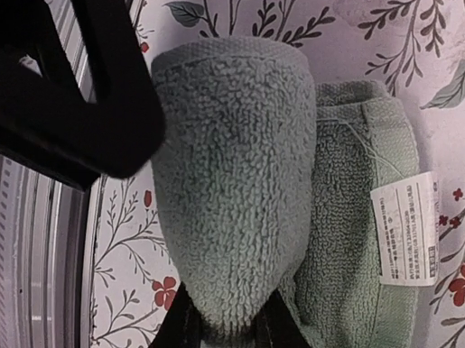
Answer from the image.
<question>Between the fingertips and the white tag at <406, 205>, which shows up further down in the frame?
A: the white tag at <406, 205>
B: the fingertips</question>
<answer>B</answer>
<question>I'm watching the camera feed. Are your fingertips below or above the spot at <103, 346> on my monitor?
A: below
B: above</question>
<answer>B</answer>
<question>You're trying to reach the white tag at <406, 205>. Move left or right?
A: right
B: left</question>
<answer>A</answer>
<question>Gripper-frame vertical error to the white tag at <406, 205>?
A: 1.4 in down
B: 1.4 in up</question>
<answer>B</answer>
